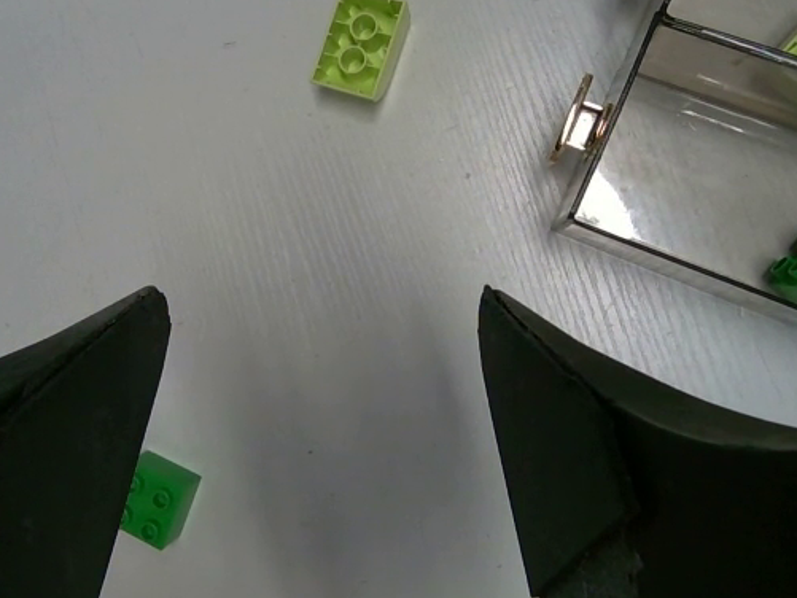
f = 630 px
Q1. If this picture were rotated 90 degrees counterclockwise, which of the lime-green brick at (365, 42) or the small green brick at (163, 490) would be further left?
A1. the lime-green brick

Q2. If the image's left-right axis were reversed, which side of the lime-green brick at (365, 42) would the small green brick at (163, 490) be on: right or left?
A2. right

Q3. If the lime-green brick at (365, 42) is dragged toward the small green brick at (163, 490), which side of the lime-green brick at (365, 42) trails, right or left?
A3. right

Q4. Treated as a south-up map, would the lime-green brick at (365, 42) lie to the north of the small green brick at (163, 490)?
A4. no

